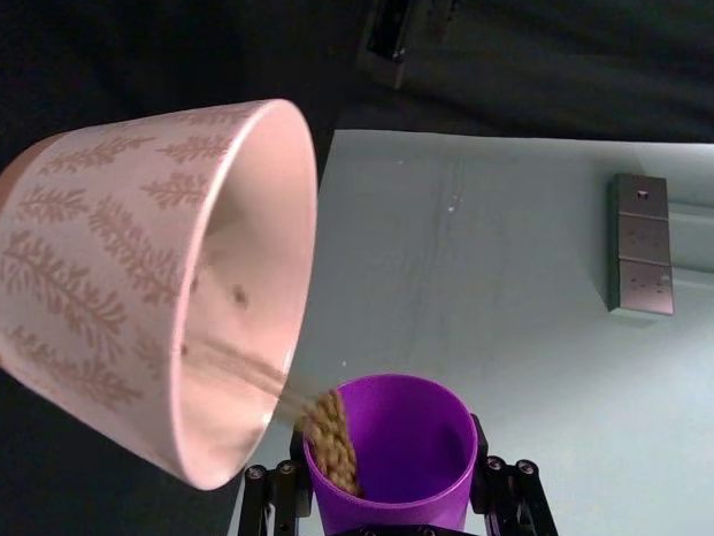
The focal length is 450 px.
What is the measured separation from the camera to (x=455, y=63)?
825 mm

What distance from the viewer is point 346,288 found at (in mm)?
811

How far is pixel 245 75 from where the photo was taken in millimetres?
298

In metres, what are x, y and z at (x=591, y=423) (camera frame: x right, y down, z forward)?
(0.372, 0.248, 0.716)

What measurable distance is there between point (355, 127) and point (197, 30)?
0.612 metres

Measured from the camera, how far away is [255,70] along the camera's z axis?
12.32 inches

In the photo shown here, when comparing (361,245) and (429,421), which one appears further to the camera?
(361,245)

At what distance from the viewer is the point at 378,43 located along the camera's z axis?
275 millimetres

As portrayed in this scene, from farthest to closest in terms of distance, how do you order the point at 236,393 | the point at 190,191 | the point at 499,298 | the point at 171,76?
the point at 499,298, the point at 171,76, the point at 236,393, the point at 190,191

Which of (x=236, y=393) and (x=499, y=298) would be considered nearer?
(x=236, y=393)

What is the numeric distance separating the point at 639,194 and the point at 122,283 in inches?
36.41

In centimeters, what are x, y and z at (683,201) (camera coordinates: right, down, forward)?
(61.3, -12.4, 84.5)

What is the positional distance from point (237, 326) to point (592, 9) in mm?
792

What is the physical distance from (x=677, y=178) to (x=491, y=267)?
1.356 feet

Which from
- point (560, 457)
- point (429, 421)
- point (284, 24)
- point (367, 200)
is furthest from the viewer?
point (367, 200)

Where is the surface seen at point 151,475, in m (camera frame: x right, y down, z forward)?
(-0.122, 0.123, 0.265)

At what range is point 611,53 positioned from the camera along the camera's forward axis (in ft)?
2.516

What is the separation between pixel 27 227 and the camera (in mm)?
121

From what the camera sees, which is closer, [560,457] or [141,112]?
[141,112]

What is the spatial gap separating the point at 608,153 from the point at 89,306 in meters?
0.989

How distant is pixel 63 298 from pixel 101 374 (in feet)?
0.072

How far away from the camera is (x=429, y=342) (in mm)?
771

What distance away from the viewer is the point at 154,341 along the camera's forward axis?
0.105 m
